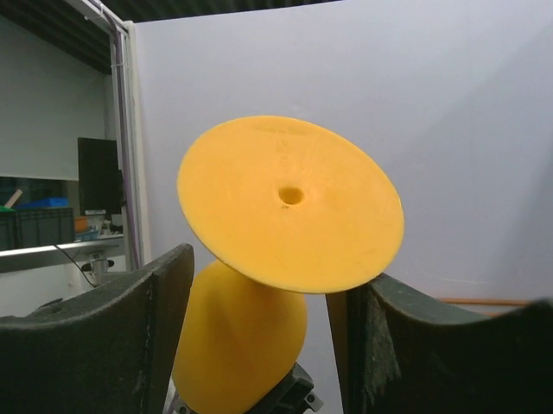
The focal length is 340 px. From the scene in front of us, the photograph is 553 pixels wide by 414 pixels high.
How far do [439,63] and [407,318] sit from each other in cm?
77.4

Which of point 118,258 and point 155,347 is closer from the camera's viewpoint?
point 155,347

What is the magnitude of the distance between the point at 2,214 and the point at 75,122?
1.429m

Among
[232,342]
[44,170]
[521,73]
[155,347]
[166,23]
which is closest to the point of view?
[155,347]

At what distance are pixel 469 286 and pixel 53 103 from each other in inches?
161.65

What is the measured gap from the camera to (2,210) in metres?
2.752

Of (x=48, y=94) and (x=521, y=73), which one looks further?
(x=48, y=94)

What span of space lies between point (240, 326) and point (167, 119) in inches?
28.40

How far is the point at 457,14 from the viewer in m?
0.686

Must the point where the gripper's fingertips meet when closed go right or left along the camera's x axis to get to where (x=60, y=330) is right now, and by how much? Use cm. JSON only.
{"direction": "left", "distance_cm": 2.6}

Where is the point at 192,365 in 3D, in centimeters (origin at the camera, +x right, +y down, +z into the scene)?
(-4.1, 7.5, 16.2)

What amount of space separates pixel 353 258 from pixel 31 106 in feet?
13.646

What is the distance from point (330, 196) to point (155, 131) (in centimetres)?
76.1

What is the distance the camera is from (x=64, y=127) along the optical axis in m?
3.611

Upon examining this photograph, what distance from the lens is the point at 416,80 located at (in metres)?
0.704

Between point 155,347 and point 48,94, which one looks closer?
point 155,347

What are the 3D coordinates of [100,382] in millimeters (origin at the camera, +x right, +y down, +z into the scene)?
(-36, 35, 68)

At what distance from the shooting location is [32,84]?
3314mm

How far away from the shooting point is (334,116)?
73.2 cm

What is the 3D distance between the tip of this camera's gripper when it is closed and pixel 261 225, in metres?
0.051

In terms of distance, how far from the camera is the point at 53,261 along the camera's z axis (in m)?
0.887

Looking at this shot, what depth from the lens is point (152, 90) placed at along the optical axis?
0.786 metres

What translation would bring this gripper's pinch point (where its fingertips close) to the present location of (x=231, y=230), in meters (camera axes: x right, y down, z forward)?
(-0.005, -0.011, -0.053)

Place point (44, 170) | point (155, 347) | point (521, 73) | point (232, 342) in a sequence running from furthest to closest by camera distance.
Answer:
point (44, 170), point (521, 73), point (232, 342), point (155, 347)

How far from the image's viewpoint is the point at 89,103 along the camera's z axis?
3874 mm

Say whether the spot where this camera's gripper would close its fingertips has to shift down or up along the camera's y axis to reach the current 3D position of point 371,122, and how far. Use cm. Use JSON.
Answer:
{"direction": "up", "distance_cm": 20.2}

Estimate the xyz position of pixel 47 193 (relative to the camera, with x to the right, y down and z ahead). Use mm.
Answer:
(-2346, -170, 3445)
